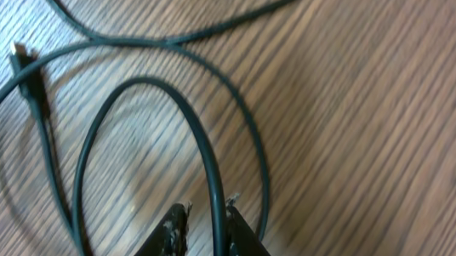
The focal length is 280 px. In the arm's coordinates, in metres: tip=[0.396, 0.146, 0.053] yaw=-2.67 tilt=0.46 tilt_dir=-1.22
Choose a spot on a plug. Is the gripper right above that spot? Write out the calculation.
Plug: at (31, 87)
Going straight down, the gripper lands at: (197, 182)
Error right in the image: about -0.090 m
Error up in the image: about 0.052 m
Image right, in the arm's axes = (cos(yaw), sin(yaw)) = (cos(-2.67), sin(-2.67)) = (-0.891, -0.454)
Image up, in the arm's axes = (-sin(yaw), cos(yaw)) = (0.454, -0.891)
Move = error right * image right + error up * image up = -0.090 * (-0.891, -0.454) + 0.052 * (0.454, -0.891) = (0.104, -0.005) m
Target = tip + move = (0.396, 0.146) + (0.104, -0.005) = (0.500, 0.141) m
Distance to move = sqrt(0.104^2 + (-0.005)^2) = 0.104 m
Lined up (within 0.02 m)? 0.104 >= 0.02, so no
